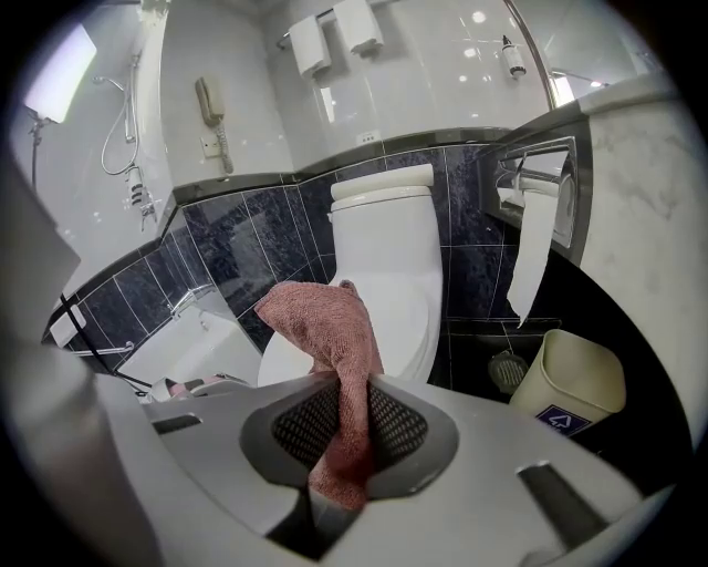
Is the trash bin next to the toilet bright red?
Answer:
No, the bin beside the toilet is a pale cream color.
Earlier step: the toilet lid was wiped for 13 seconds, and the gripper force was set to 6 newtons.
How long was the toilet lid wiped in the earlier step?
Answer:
13 seconds
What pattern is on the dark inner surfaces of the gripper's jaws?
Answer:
A mesh-like grid texture
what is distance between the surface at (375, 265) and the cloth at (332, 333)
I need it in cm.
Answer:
roughly 52.2 centimeters
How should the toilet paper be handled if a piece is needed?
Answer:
Pull gently and tear it off
